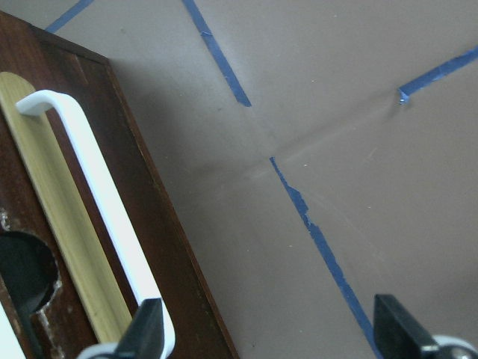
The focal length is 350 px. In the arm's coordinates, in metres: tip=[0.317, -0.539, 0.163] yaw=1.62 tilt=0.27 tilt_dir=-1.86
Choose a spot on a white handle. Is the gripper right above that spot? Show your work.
White handle: pixel (40, 101)
Going straight down, the gripper lands at: (300, 235)
Gap right in the picture ≈ -0.127 m
Gap up in the picture ≈ 0.103 m
Picture right, in the arm's axes = (cos(yaw), sin(yaw)) = (cos(1.62), sin(1.62)) = (-0.049, 0.999)
Picture up, in the arm's axes = (-sin(yaw), cos(yaw)) = (-0.999, -0.049)
Move = gap right · picture right + gap up · picture up = -0.127 · (-0.049, 0.999) + 0.103 · (-0.999, -0.049) = (-0.097, -0.132) m
New position = tip + move = (0.317, -0.539) + (-0.097, -0.132) = (0.220, -0.671) m
Length of the move = √((-0.097)² + (-0.132)²) = 0.164 m
Lined up (within 0.02 m)? 0.164 ≥ 0.02, so no
